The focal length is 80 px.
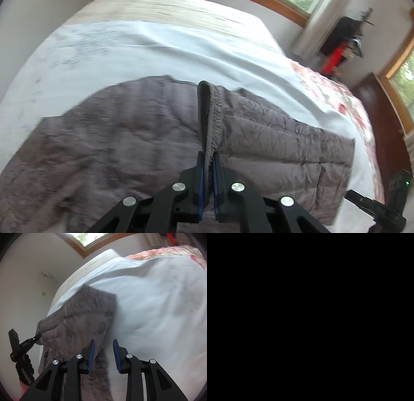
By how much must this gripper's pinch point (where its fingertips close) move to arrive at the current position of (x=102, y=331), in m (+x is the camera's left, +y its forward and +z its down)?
(0.002, 0.060, -0.010)

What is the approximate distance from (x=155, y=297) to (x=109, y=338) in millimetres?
178

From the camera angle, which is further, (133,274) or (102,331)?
(133,274)

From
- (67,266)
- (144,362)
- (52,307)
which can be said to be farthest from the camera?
(67,266)

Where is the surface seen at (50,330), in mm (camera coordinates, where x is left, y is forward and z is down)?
(187, 234, 35)

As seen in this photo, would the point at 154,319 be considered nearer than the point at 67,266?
Yes

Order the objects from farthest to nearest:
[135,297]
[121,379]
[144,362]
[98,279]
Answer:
[98,279], [135,297], [121,379], [144,362]

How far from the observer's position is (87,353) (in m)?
0.086

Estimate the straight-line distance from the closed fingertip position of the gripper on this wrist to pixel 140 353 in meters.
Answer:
0.090

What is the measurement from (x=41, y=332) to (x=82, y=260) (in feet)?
5.360

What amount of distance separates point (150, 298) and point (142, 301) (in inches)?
1.01

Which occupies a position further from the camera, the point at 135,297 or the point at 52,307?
the point at 52,307

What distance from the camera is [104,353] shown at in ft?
0.652

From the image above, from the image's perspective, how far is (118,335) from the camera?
0.202 m

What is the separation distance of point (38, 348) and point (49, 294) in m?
1.110

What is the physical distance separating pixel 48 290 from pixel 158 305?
1.868m

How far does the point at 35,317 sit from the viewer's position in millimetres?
1032

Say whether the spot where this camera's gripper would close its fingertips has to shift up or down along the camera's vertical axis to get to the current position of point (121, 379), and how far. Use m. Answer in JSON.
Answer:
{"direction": "down", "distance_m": 0.100}

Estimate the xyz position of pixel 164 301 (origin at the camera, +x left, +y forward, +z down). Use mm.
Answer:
(-162, 162, -51)

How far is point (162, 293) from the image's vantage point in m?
0.171

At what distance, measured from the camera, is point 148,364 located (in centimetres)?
6.3

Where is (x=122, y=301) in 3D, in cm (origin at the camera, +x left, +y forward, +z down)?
(-5.9, 24.0, -6.1)

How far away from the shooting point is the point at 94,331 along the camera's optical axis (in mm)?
184

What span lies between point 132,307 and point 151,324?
2.85 inches

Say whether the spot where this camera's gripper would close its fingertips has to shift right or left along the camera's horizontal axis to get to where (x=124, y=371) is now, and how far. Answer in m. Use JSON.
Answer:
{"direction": "right", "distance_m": 0.019}

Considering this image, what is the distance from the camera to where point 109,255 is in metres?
0.512

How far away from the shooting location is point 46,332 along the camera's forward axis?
0.783ft
